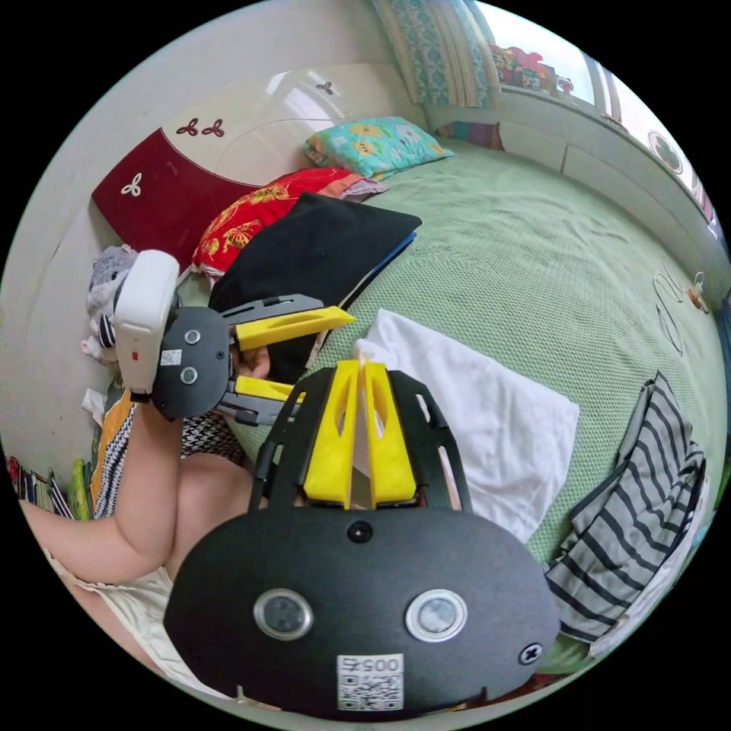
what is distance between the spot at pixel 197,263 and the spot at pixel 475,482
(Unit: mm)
That's roughly 802 millimetres.
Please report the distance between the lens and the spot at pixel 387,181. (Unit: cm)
The depth is 51.6 centimetres.
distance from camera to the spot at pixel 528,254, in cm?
28.1 centimetres from the camera.
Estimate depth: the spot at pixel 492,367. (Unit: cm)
20.8 centimetres or so.
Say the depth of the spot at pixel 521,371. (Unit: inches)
Estimated at 8.5 inches.
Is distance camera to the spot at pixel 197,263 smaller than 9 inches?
No
